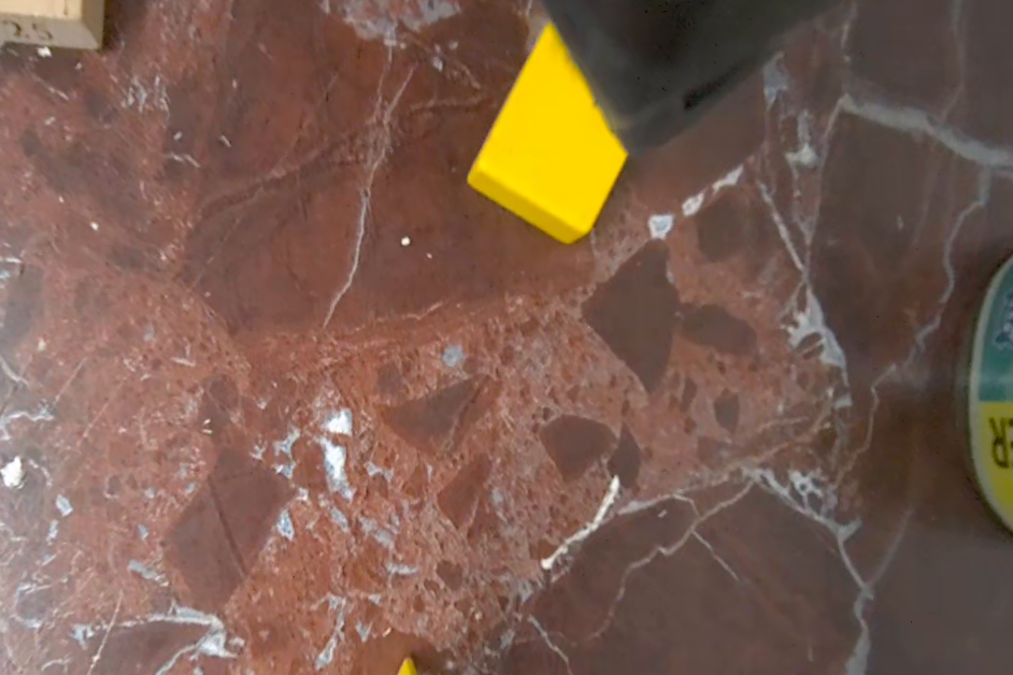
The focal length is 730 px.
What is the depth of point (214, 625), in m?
0.167
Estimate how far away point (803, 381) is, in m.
0.181
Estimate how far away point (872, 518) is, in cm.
18.3
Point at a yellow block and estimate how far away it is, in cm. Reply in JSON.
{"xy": [547, 164], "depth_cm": 15.8}
